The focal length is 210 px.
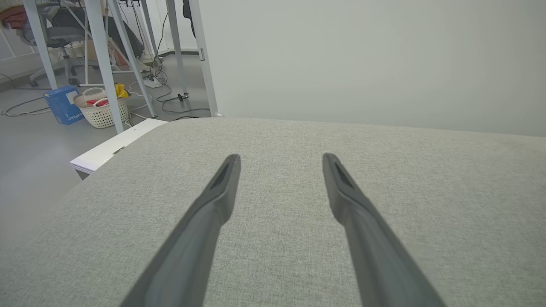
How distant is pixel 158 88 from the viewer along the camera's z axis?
1791 mm

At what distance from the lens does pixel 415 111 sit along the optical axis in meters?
0.58

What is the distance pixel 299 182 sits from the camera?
10.37 inches

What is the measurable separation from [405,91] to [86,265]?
704 mm

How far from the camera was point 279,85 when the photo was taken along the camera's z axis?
2.050ft

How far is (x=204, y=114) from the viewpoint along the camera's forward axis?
1.34 m

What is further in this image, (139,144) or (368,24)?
(368,24)

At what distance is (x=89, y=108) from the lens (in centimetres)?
111.8

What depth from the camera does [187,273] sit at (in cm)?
5.5

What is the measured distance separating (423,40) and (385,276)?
61.5 centimetres

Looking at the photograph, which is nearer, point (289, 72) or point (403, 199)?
point (403, 199)

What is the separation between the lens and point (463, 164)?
0.29 meters

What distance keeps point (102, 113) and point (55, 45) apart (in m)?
1.41

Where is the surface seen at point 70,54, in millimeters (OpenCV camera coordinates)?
(-1951, -889, 1897)

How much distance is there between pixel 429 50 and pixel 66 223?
0.75 metres

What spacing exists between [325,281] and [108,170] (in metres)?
0.34

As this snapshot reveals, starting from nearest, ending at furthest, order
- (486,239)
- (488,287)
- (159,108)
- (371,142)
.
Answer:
(488,287)
(486,239)
(371,142)
(159,108)

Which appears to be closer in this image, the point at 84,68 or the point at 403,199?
the point at 403,199

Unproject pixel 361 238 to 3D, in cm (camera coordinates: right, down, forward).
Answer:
(2.8, 2.9, 6.5)

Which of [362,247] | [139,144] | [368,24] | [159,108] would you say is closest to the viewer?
[362,247]

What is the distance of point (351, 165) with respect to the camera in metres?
0.29

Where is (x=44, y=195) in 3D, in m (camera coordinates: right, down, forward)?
(-0.913, 0.193, 0.780)

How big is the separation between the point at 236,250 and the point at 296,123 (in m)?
0.28
